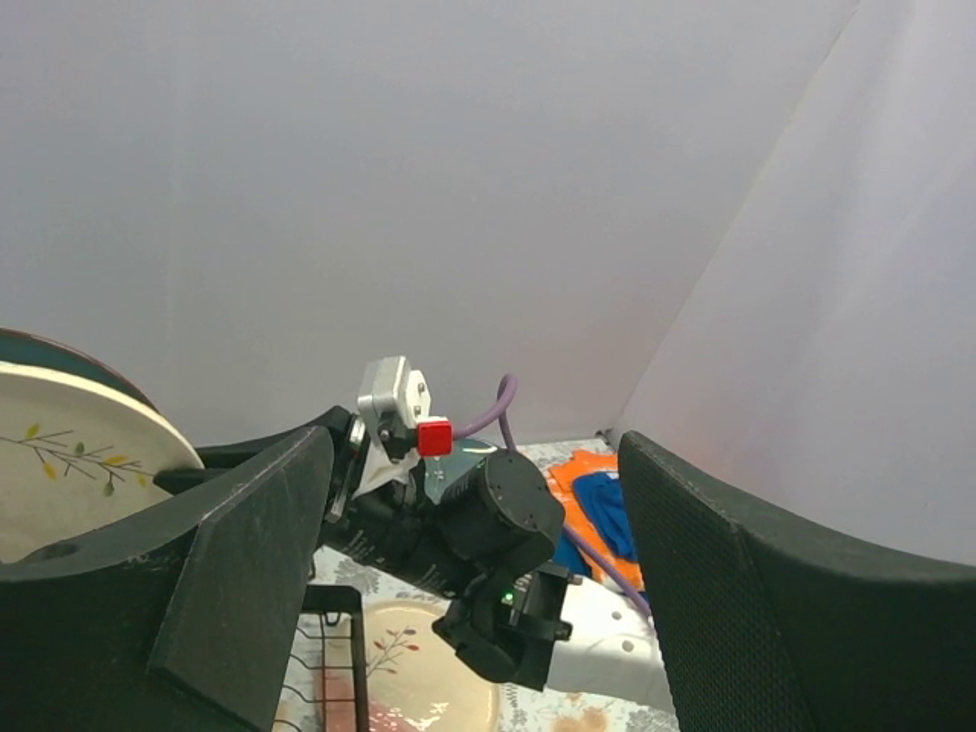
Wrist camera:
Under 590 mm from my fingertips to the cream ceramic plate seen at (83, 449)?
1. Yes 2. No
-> 1
